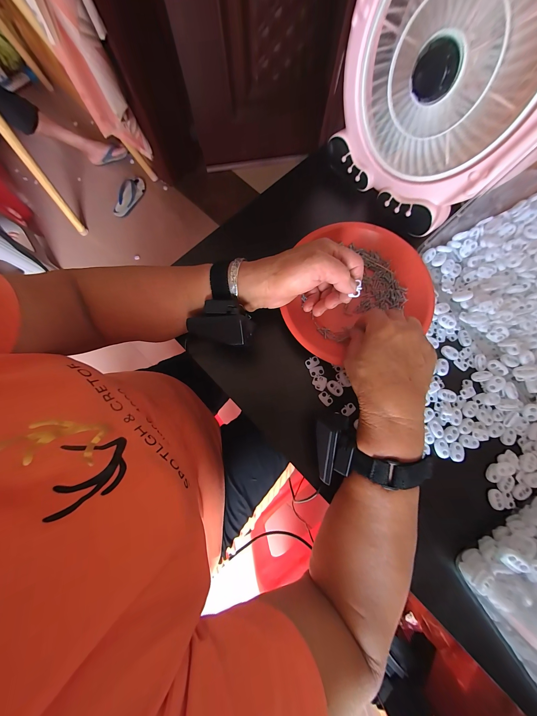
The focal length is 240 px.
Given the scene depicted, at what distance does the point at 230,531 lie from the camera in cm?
35.3

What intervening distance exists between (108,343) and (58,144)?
4.929 feet

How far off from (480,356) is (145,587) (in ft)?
1.374

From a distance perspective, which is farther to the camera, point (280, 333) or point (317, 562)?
point (280, 333)

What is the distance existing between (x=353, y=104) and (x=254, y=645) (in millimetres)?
561

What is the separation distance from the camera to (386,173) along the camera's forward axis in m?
0.325

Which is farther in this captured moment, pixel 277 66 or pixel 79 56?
pixel 277 66

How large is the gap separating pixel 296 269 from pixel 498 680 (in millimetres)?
466

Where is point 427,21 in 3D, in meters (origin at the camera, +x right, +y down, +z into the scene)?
(0.146, -0.310, 0.219)

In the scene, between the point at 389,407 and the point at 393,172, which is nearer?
the point at 389,407

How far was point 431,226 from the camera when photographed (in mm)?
312

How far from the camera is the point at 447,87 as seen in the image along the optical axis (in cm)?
22.8

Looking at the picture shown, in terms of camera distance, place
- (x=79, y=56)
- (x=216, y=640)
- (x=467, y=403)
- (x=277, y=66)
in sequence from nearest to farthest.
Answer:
(x=216, y=640)
(x=467, y=403)
(x=79, y=56)
(x=277, y=66)

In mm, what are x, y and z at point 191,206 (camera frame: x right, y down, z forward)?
(-436, -862, 1354)

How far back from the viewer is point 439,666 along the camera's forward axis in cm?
47.2

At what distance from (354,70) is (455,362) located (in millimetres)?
381

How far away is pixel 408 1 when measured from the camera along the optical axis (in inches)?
10.50

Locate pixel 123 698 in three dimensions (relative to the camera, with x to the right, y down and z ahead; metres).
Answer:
(-0.072, 0.168, 0.118)

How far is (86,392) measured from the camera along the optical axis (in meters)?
0.223

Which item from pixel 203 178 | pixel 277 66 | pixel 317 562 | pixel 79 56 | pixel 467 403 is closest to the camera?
pixel 317 562

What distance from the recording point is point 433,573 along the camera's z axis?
0.919 feet

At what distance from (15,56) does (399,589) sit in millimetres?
2553

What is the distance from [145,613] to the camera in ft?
0.494
